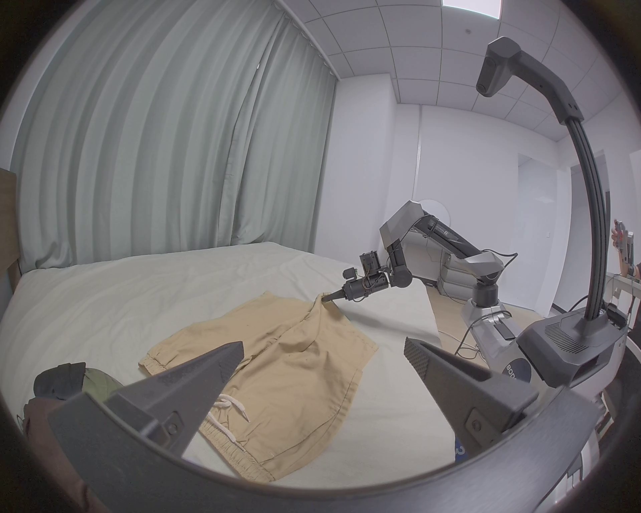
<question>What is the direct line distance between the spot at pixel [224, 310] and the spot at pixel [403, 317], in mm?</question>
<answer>632 millimeters or so.</answer>
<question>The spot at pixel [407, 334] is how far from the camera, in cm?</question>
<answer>It's roughly 49.5 centimeters from the lens.</answer>
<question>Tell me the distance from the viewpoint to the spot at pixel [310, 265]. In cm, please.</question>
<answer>Depth: 112.5 centimeters.</answer>
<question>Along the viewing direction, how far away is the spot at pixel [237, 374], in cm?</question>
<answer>Roughly 25.3 centimeters.</answer>
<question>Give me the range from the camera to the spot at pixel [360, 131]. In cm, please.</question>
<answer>Depth: 187.9 centimeters.</answer>
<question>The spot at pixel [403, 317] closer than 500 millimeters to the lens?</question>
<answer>No.</answer>
